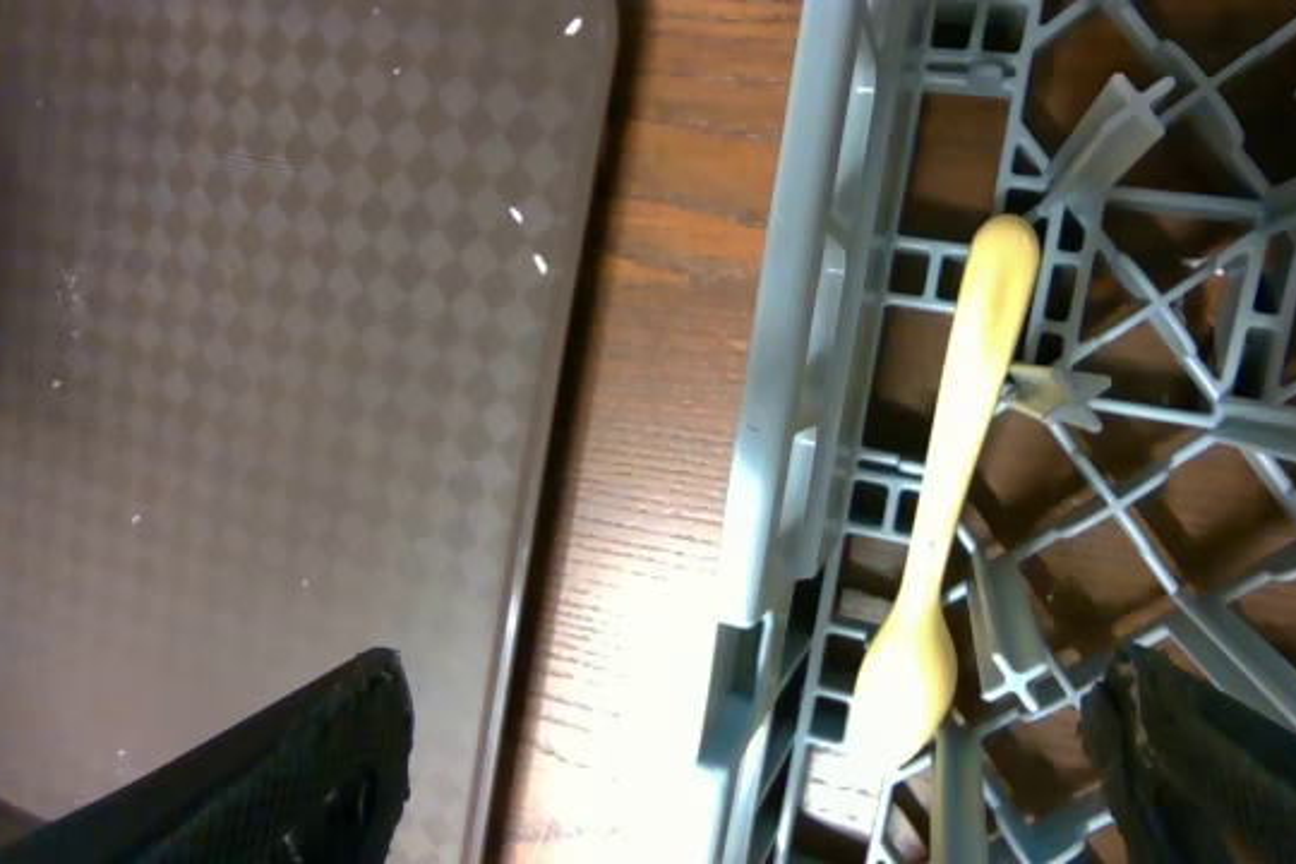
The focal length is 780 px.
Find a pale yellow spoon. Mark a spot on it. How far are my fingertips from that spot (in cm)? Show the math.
Where the fingertips would meet: pixel (737, 714), depth ≈ 9.5 cm
Pale yellow spoon: pixel (903, 692), depth ≈ 21.0 cm
Forward = object depth - fingertip depth = 21.0 - 9.5 = 11.5 cm
Right of the fingertips ≈ 4.5 cm
Down from the fingertips ≈ 3.6 cm
Straight-line distance = sqrt(forward^2 + right^2 + down^2) = sqrt(11.5^2 + 4.5^2 + 3.6^2) = 12.9 cm
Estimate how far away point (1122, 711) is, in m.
0.089
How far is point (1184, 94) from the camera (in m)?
0.196
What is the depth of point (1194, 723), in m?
0.075
